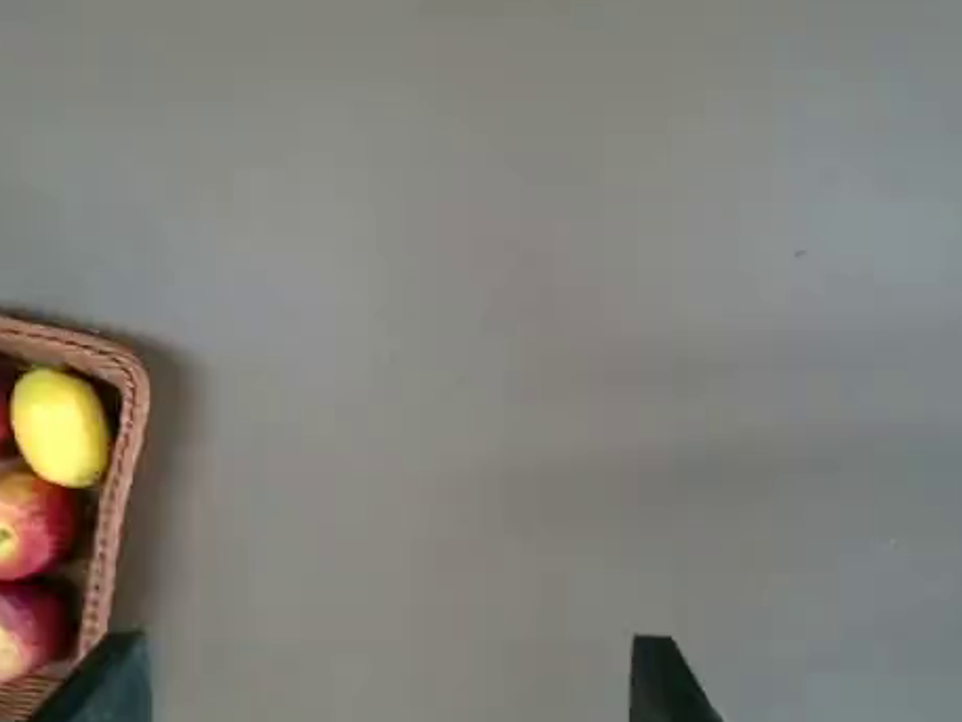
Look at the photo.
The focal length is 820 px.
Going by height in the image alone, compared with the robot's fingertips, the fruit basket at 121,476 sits higher.
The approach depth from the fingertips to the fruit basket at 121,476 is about 14.8in.
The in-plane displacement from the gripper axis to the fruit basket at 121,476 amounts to 8.2in to the left and 2.4in down.
